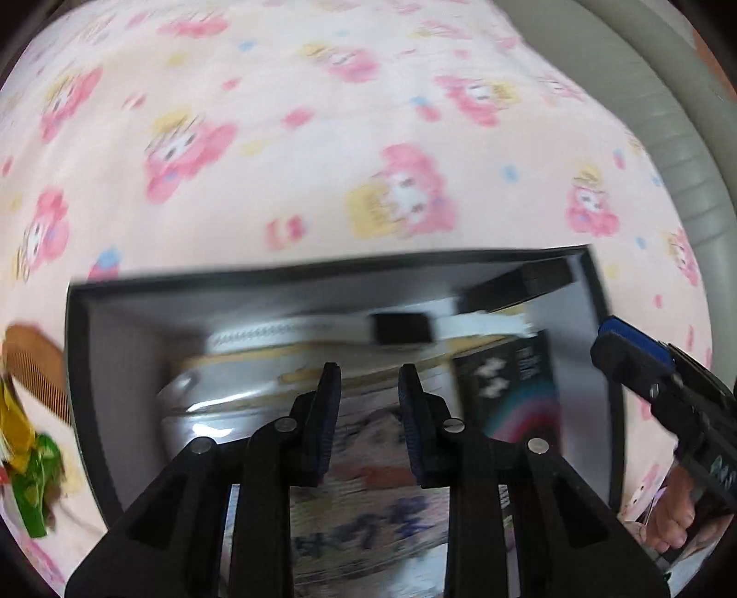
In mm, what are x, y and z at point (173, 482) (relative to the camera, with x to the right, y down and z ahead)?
(-52, 49, 51)

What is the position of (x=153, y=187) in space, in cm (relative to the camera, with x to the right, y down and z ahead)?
(-15.2, -8.1, 14.9)

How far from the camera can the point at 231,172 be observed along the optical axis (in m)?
0.167

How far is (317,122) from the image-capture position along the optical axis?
0.629 feet

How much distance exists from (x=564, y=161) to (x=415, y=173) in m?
0.180

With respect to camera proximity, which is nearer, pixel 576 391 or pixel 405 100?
pixel 576 391

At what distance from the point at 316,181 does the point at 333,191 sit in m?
0.014

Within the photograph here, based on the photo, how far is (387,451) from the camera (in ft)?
0.445

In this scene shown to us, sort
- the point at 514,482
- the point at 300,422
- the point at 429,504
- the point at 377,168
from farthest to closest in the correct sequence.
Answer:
1. the point at 377,168
2. the point at 429,504
3. the point at 300,422
4. the point at 514,482

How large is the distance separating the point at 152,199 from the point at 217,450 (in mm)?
175

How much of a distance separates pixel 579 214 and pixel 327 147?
0.832 feet

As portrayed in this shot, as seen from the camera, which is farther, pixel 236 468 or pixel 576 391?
pixel 576 391

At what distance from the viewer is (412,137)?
0.679ft

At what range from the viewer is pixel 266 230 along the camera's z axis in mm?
168

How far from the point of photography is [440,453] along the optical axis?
0.069 metres

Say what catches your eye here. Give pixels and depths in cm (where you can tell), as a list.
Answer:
- pink blanket [322, 137]: 19.0 cm
- brown comb [36, 363]
- grey padded headboard [691, 137]
- small black box [520, 287]
- white smart band [368, 329]
- black open box [322, 280]

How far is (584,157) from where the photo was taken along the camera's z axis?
8.50 inches

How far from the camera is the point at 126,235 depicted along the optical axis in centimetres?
13.8
